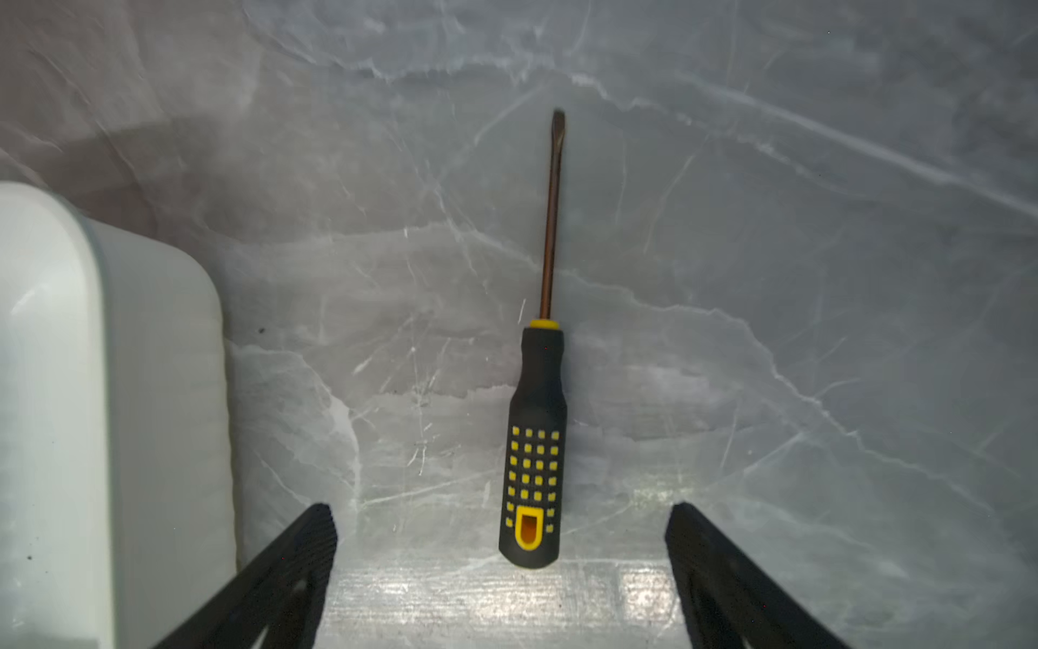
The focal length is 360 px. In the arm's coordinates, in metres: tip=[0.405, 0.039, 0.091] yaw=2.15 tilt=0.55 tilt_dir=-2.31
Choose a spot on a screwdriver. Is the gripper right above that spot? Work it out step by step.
Screwdriver: at (533, 444)
Where the gripper would land: (527, 458)
Gap right in the image ≈ 0.002 m
Gap up in the image ≈ 0.006 m
Image right, in the arm's axes = (cos(yaw), sin(yaw)) = (cos(2.15), sin(2.15)) = (-0.547, 0.837)
Image up, in the arm's axes = (-sin(yaw), cos(yaw)) = (-0.837, -0.547)
Move = gap right × image right + gap up × image up = 0.002 × (-0.547, 0.837) + 0.006 × (-0.837, -0.547) = (-0.006, -0.002) m
Goal = tip + move = (0.405, 0.039) + (-0.006, -0.002) = (0.399, 0.037) m
Length of the move = √((-0.006)² + (-0.002)²) = 0.006 m
Lined up (within 0.02 m)? 0.006 < 0.02, so yes
